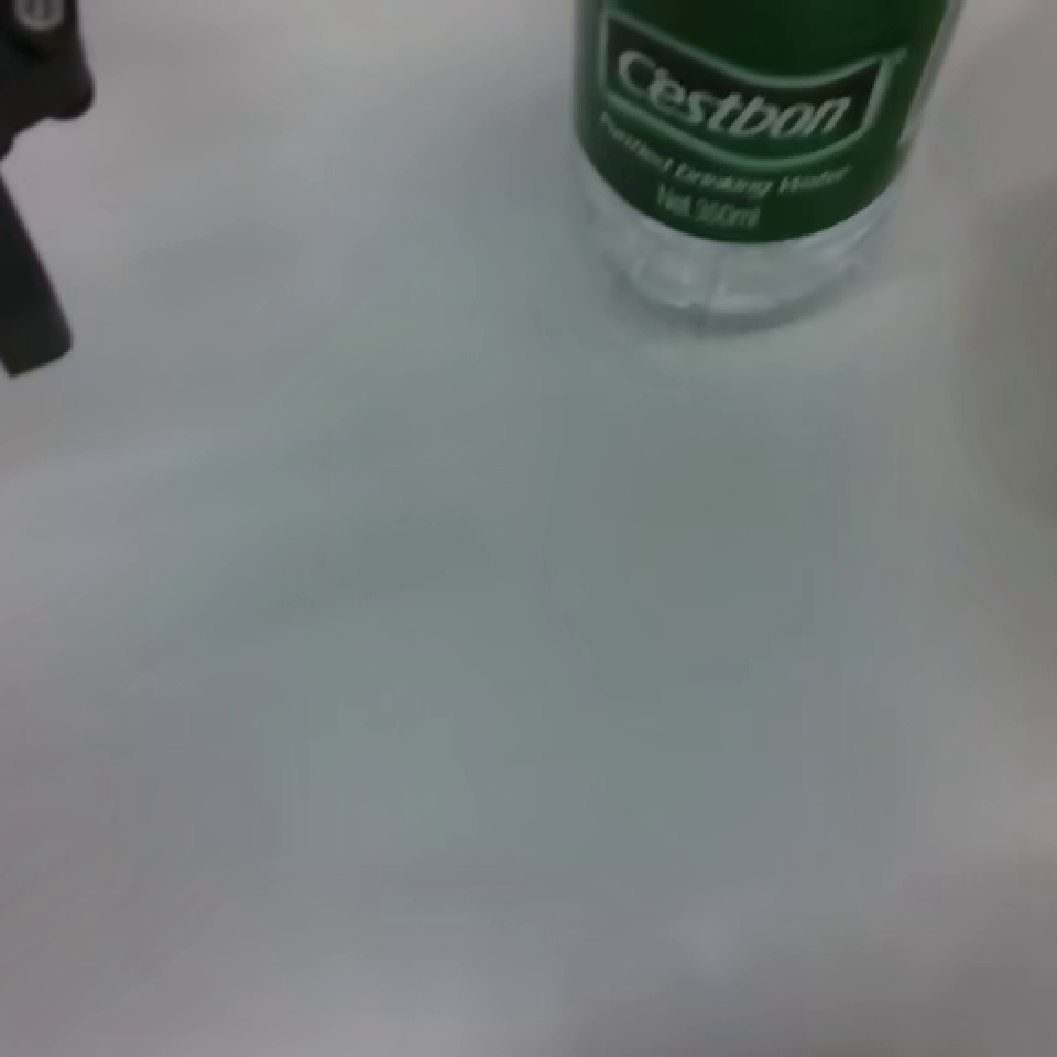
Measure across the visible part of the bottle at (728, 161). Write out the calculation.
Actual size ≈ 5.2 cm
Endpoints: (582, 161), (903, 161)
Size in pixels = 903 − 582 = 321 px
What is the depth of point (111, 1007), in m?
0.201
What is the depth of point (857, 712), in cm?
21.7
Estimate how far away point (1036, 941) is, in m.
0.203
